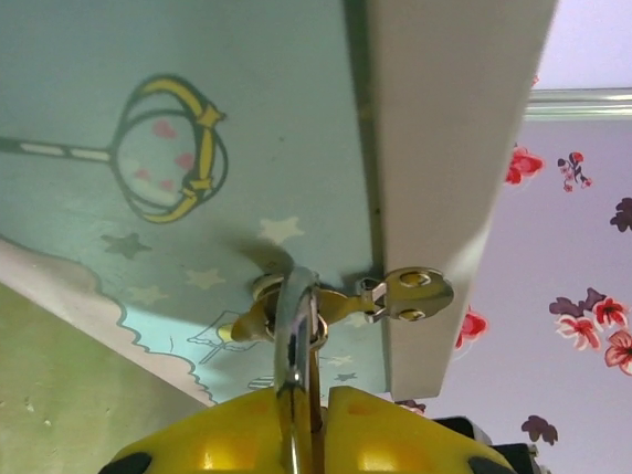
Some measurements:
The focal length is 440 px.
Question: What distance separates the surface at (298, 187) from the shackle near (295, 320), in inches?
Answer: About 0.9 in

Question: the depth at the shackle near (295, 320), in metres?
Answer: About 0.074 m

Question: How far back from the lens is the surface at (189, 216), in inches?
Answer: About 2.8 in

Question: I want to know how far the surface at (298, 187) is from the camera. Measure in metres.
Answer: About 0.065 m

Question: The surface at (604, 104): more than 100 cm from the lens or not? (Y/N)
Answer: N

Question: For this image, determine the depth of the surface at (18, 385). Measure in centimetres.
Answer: About 10.5 cm

